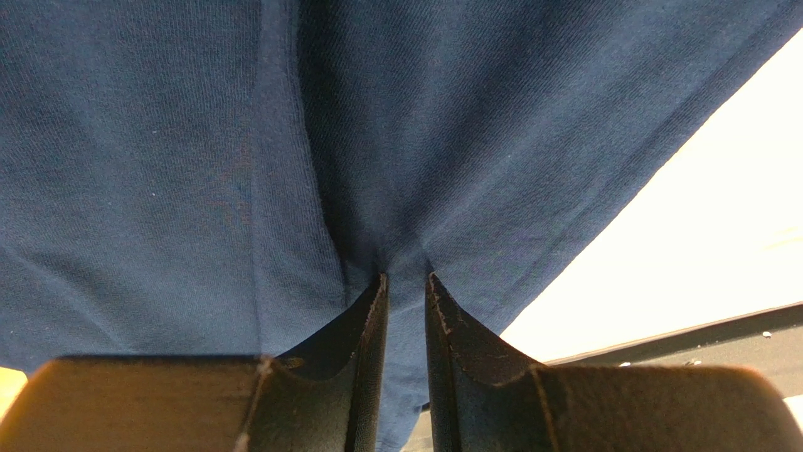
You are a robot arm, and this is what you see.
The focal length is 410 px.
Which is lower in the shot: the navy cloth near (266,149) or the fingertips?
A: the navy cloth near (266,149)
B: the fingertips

B

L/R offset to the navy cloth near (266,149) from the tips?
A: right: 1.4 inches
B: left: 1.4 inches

B

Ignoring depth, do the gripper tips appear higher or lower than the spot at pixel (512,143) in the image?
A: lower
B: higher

A

